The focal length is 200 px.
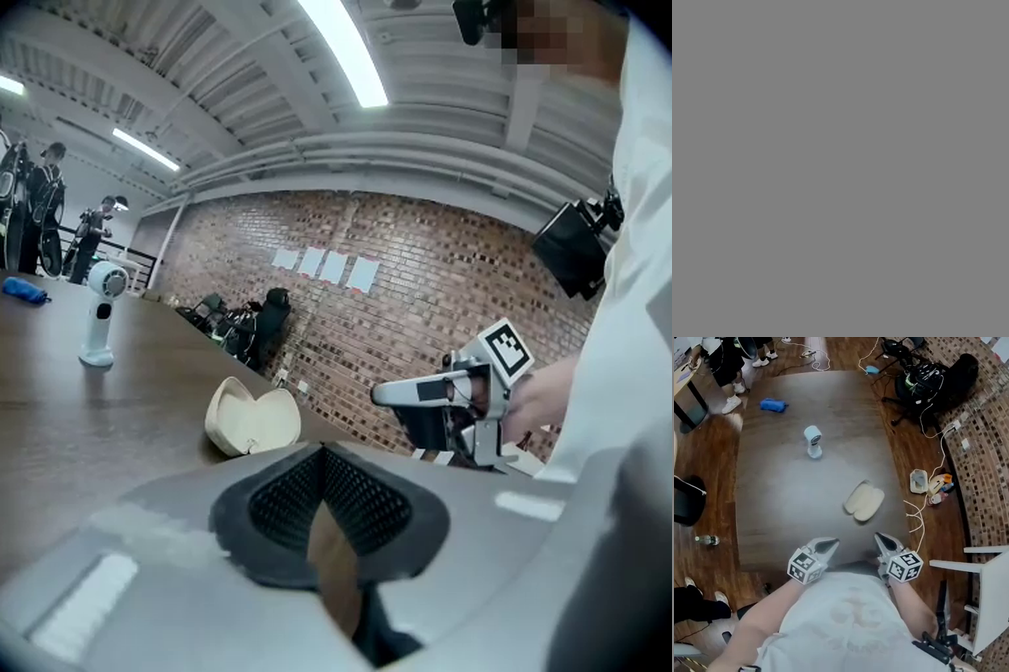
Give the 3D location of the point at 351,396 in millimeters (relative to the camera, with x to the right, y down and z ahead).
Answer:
(139, 498, 1581)

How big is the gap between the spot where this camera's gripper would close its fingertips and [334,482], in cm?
3.0

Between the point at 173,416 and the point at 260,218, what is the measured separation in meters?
2.660

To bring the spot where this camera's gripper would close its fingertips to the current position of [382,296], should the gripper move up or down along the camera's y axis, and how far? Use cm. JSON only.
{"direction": "up", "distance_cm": 38.0}

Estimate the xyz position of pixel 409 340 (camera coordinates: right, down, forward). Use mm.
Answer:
(565, 34, 1483)

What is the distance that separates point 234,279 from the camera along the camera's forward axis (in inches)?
87.09

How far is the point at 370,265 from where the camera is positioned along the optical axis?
165.8 centimetres

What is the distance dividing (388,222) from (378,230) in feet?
0.400

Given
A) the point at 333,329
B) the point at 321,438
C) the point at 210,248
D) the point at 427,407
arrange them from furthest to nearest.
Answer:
1. the point at 210,248
2. the point at 333,329
3. the point at 321,438
4. the point at 427,407

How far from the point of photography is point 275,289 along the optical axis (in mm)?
1772

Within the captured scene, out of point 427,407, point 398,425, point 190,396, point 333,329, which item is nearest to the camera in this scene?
point 427,407

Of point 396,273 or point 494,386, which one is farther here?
point 396,273

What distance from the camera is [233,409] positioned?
0.293 m

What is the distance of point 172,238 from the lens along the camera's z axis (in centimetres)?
312.5

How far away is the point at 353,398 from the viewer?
1575mm

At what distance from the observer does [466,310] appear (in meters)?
1.359

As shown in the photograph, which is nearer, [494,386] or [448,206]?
[494,386]

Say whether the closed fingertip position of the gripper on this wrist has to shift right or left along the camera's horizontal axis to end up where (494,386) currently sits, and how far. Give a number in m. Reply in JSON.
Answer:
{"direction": "right", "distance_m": 0.172}

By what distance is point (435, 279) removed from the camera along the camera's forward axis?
4.804ft

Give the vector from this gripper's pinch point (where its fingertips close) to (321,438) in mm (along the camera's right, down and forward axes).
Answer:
(-23, 155, 265)

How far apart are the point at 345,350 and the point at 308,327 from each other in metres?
0.420

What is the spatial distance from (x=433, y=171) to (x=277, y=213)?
5.689 feet

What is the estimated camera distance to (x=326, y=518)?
0.197 metres

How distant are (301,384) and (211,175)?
365.4 cm

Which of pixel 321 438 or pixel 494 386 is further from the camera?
pixel 321 438

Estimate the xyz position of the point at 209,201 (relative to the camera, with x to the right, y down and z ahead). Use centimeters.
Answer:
(-225.8, -251.5, 279.4)

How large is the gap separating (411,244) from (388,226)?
0.275 metres
